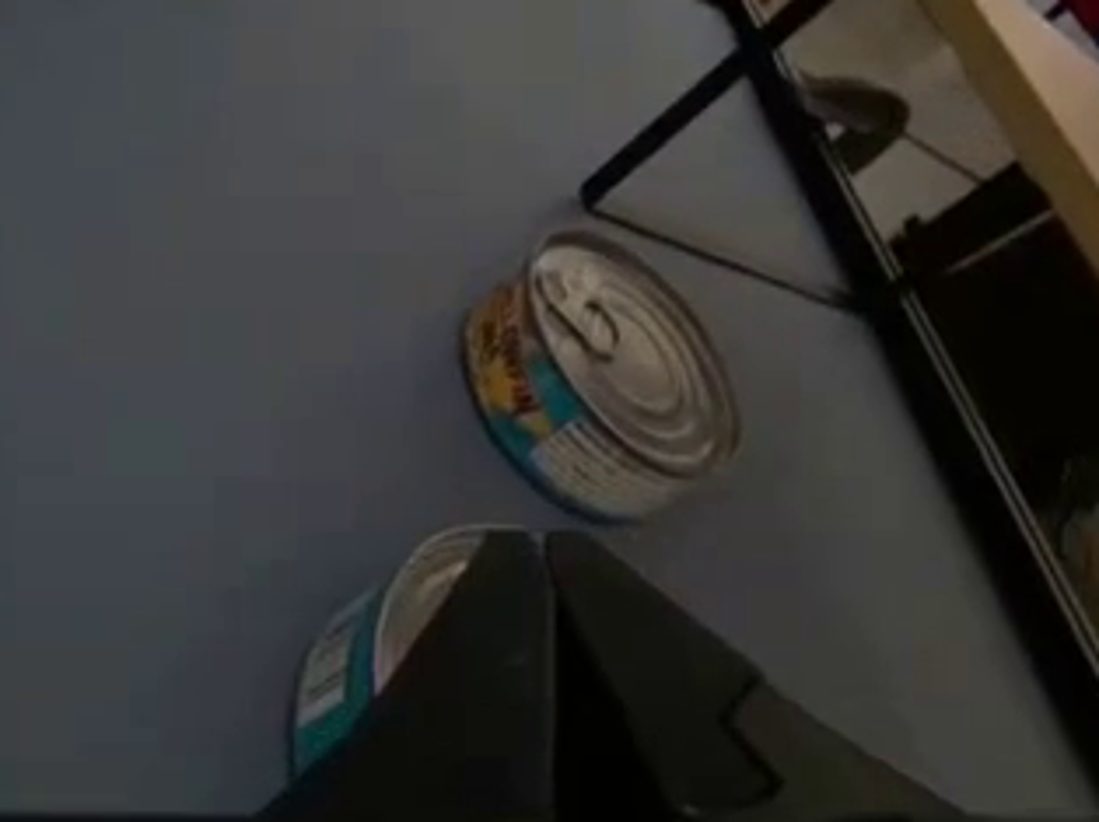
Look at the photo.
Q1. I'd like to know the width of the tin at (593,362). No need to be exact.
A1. About 8cm across.

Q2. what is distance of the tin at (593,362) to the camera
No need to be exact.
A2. It's 32cm away.

